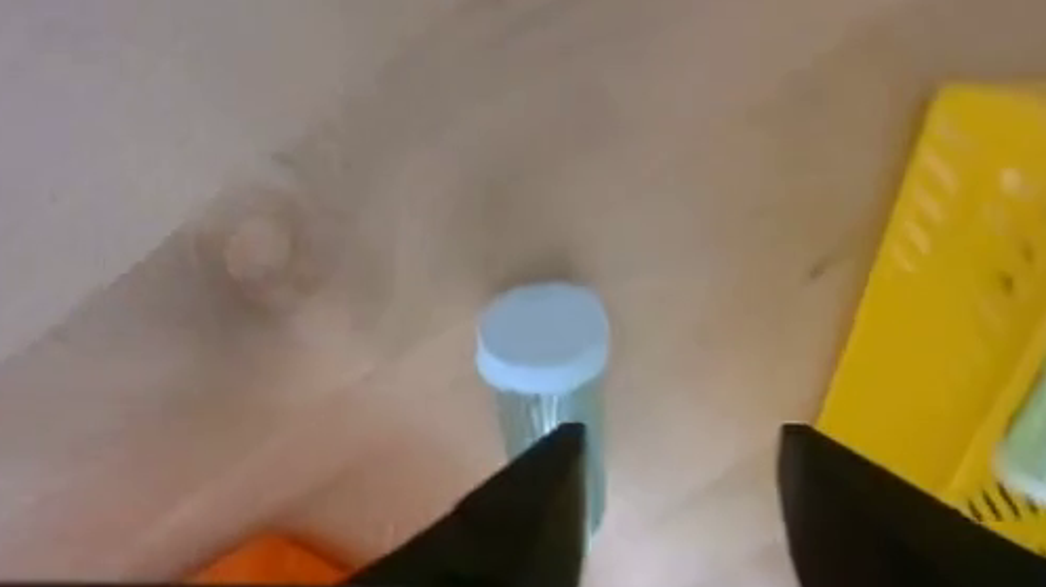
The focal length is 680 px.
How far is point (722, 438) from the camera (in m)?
0.231
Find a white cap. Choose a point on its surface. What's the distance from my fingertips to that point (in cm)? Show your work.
Where the fingertips would meet: pixel (677, 454), depth ≈ 11.0 cm
White cap: pixel (546, 320), depth ≈ 15.3 cm
Forward = object depth - fingertip depth = 15.3 - 11.0 = 4.3 cm
Right of the fingertips ≈ -2.5 cm
Down from the fingertips ≈ -2.2 cm
Distance = √(forward² + right² + down²) = √(4.3² + (-2.5)² + (-2.2)²) = 5.4 cm
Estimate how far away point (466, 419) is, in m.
0.188
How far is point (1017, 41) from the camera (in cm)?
16.3
